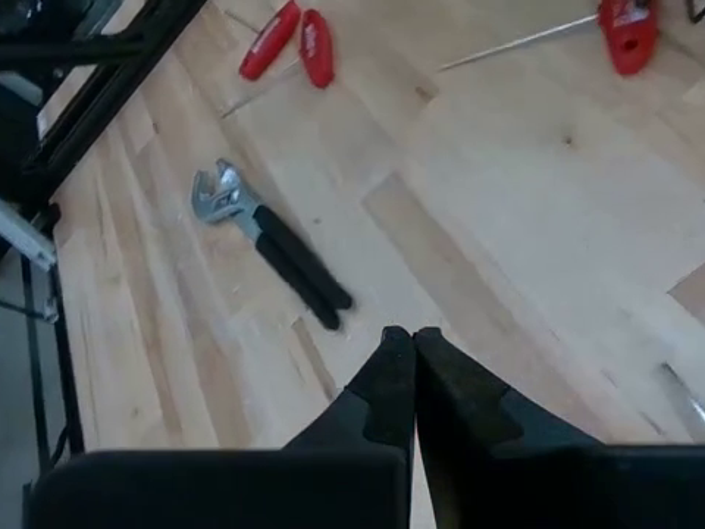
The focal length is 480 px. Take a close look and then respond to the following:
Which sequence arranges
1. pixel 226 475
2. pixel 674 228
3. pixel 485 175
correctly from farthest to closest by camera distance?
pixel 485 175, pixel 674 228, pixel 226 475

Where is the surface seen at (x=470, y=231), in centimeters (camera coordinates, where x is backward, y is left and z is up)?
(-26.3, -6.6, 1.8)

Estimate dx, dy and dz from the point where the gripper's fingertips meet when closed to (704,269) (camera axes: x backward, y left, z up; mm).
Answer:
(-87, -136, 17)

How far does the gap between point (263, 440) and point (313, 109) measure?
24.2 cm

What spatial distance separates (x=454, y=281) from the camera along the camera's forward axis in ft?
0.85

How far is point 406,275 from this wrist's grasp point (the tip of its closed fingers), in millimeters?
171

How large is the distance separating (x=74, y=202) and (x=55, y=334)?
0.526 feet

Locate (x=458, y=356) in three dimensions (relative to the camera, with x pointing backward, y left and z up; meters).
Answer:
(-0.086, -0.020, -0.017)

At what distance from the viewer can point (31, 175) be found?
0.58 meters

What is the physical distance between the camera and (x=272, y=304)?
1.092ft

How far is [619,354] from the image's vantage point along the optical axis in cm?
20.5

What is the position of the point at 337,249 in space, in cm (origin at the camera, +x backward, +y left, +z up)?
(-31.5, 1.0, 1.0)

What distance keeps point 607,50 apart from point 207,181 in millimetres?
313

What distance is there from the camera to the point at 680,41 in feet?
0.75

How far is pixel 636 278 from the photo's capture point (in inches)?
8.25

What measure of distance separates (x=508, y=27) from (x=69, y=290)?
1.574 feet

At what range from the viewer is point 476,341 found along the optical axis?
0.24 meters

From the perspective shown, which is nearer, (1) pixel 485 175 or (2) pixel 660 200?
(2) pixel 660 200

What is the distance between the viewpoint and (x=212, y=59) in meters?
0.48

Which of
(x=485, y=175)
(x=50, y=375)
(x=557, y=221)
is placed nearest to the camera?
(x=557, y=221)

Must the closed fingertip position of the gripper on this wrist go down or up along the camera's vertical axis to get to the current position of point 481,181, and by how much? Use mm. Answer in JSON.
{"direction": "up", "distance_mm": 66}

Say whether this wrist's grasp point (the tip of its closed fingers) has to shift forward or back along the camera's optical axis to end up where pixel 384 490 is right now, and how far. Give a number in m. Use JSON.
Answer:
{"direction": "back", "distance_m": 0.073}

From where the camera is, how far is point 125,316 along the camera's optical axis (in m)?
0.43

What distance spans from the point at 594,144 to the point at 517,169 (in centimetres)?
3.9

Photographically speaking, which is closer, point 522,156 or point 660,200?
point 660,200

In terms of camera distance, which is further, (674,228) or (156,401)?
(156,401)

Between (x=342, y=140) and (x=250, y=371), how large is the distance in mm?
174
